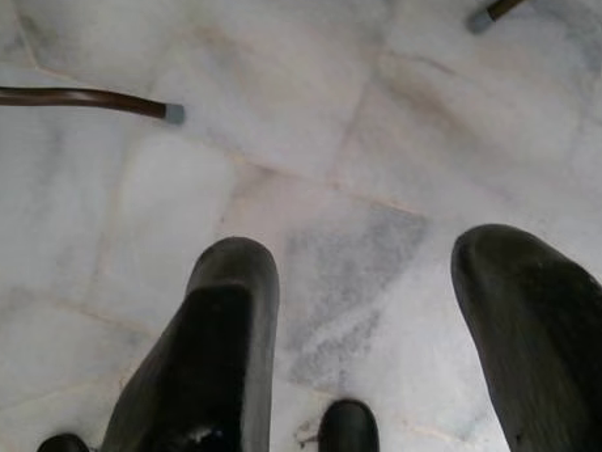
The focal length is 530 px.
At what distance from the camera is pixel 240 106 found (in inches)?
28.33

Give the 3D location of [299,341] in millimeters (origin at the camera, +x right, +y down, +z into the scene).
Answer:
(-3, 143, 650)

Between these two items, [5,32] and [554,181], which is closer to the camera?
[554,181]

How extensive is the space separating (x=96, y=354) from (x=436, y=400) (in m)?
0.426

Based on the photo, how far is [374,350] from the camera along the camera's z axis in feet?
2.104

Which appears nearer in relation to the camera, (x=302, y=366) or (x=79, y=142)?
(x=302, y=366)

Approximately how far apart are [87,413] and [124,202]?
0.892ft

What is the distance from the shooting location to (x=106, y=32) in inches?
30.38

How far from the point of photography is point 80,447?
0.623 metres

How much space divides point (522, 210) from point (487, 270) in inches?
24.82

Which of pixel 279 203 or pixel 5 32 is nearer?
pixel 279 203

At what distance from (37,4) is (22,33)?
5.1cm

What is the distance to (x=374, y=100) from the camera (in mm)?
707

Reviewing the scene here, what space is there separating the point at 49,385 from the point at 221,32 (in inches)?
20.58

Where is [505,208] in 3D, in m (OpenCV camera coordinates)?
(0.259, -0.021, 0.666)

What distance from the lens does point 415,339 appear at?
2.101 feet

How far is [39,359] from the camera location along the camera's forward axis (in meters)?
0.667

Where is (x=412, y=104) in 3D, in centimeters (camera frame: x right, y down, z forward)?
(14.8, -16.0, 70.2)

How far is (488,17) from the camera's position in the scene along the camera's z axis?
0.710 m

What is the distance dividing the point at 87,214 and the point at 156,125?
5.96 inches

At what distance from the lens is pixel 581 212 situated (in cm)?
65.9
